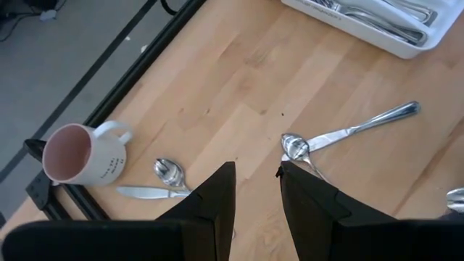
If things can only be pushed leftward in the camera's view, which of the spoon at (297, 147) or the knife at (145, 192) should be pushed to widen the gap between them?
The knife.

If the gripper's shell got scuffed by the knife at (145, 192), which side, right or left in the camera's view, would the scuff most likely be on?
Left.

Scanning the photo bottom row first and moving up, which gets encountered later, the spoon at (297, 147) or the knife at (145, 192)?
The spoon.

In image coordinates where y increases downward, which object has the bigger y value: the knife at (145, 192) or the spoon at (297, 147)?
The knife.

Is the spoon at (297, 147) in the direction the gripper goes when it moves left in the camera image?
No.

